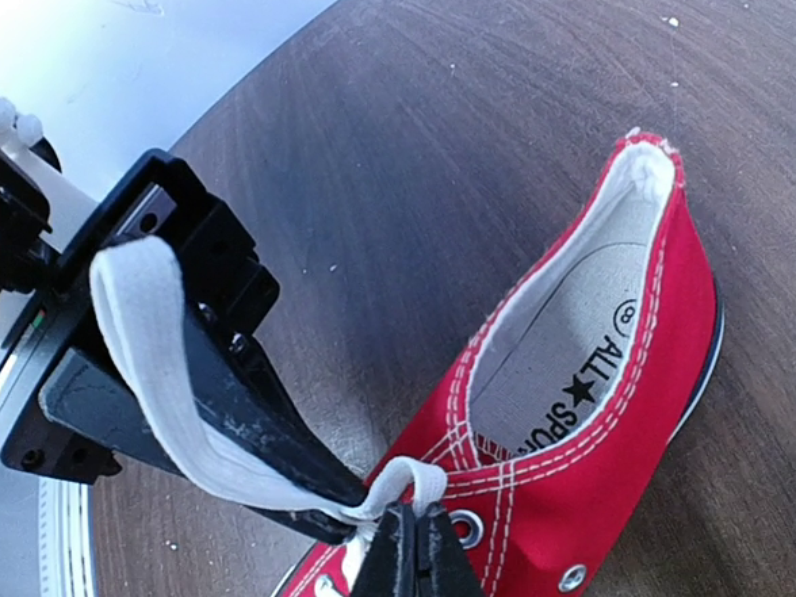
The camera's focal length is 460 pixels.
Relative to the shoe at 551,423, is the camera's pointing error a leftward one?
yes
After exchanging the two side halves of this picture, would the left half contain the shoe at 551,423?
yes
